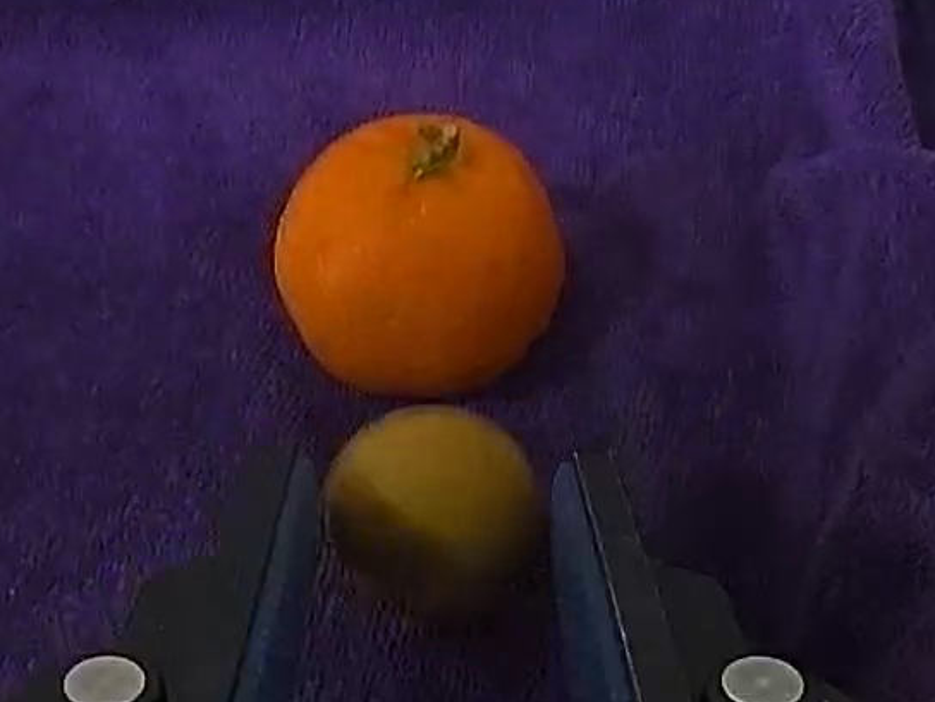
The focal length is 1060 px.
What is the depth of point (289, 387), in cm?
16.2
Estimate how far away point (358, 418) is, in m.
0.156
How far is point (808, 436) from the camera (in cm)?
14.0
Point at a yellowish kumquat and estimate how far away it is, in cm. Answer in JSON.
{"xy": [435, 506], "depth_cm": 11.1}
